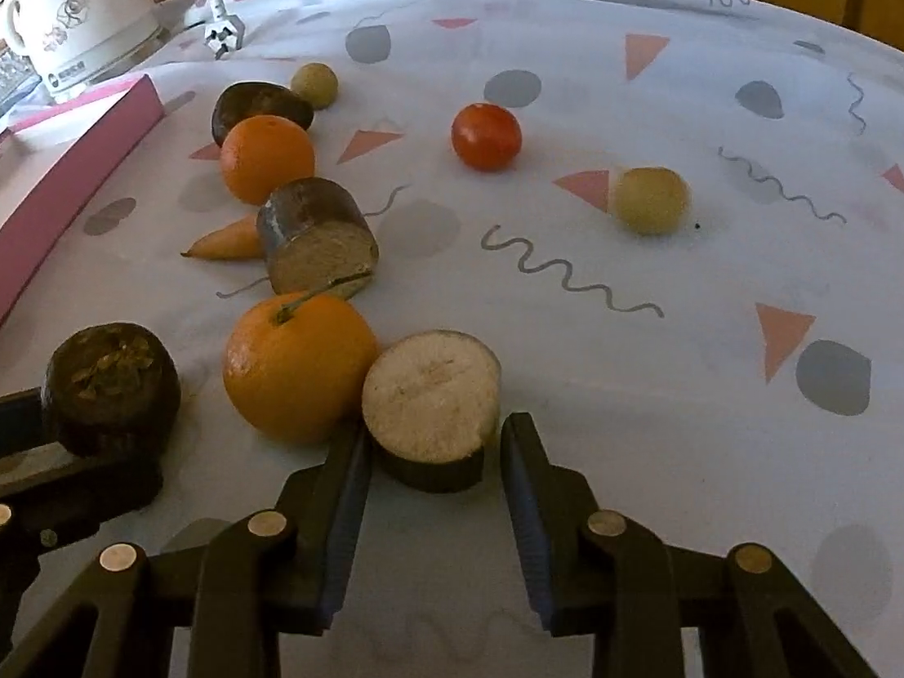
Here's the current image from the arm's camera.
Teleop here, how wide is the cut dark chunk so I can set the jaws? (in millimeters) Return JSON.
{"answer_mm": 31}
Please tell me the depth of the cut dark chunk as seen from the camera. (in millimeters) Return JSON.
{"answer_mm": 111}
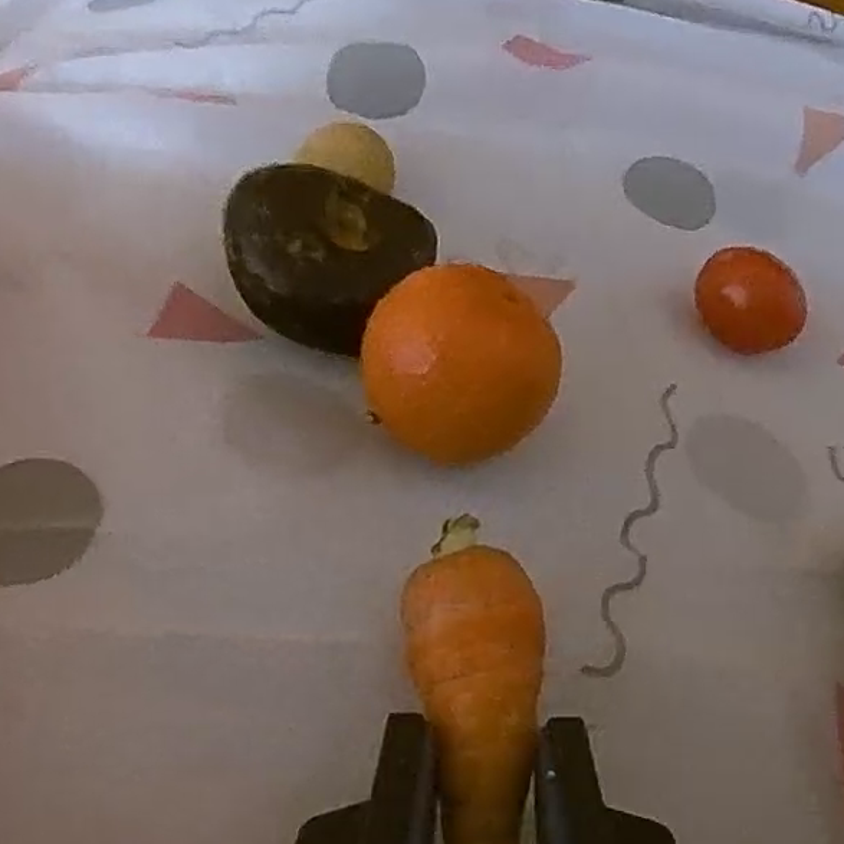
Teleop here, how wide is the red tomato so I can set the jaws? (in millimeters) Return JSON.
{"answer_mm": 31}
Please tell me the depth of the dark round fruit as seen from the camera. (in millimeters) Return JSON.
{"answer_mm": 177}
